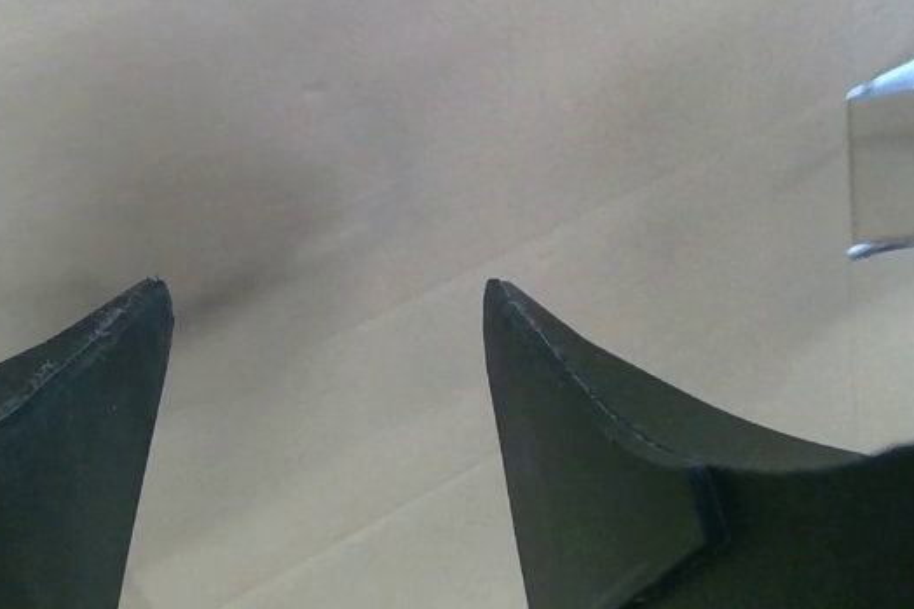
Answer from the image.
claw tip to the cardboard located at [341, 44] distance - 63 millimetres
